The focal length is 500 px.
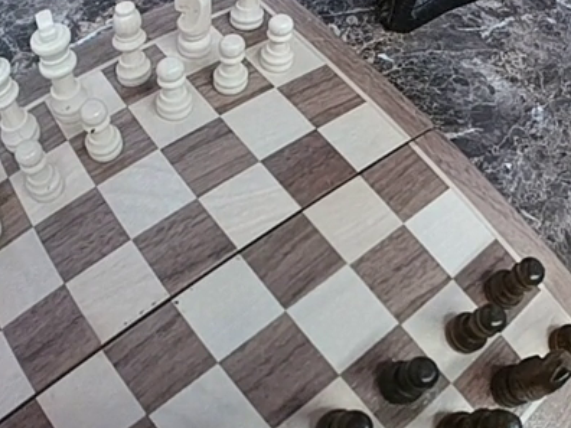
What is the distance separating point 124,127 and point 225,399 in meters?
0.123

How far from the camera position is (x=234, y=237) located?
0.187 m

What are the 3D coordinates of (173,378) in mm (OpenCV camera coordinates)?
(-39, 55, 160)

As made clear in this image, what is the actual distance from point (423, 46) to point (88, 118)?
0.678ft

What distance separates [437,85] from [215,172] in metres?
0.150

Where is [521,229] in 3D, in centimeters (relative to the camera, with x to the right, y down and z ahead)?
(10.4, 0.6, 20.3)

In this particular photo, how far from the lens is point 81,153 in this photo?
0.199 m

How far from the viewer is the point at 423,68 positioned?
28.1 cm

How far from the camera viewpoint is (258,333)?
17.0cm

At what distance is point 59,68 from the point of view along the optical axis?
181 mm

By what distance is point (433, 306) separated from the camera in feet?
0.596

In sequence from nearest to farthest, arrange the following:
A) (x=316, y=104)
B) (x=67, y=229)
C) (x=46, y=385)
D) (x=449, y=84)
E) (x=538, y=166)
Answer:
1. (x=46, y=385)
2. (x=67, y=229)
3. (x=316, y=104)
4. (x=538, y=166)
5. (x=449, y=84)

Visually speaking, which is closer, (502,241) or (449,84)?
(502,241)

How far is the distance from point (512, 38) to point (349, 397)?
27.8 cm

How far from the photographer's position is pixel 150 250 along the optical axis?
18.1cm

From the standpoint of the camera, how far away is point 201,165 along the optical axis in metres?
0.202

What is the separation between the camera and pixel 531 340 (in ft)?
0.586

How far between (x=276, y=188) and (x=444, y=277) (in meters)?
0.076

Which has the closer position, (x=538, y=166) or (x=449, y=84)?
(x=538, y=166)

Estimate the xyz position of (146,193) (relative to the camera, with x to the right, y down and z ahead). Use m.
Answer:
(-0.055, -0.009, 0.193)

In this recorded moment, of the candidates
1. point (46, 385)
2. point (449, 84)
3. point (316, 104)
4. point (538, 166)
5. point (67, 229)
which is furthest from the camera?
point (449, 84)

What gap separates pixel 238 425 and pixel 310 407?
26 millimetres

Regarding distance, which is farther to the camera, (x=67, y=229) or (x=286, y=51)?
(x=286, y=51)
